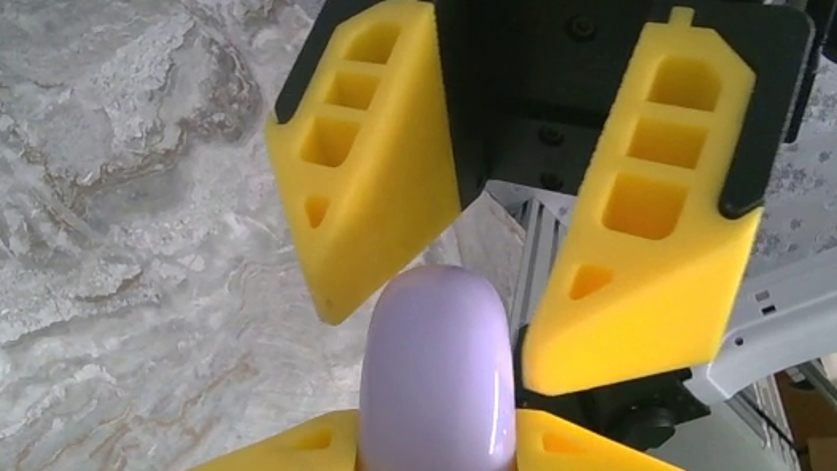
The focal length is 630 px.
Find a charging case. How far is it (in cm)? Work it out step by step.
Location: (436, 404)
Edge pixels: (360, 429), (514, 429)
Apparent size = 514 - 360 = 154 px
True size ≈ 1.8 cm
Depth = focal length * true size / apparent size = 630 * 1.8 / 154 = 7.4 cm
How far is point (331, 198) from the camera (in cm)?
11.0
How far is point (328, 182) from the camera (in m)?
0.112
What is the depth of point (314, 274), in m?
0.105
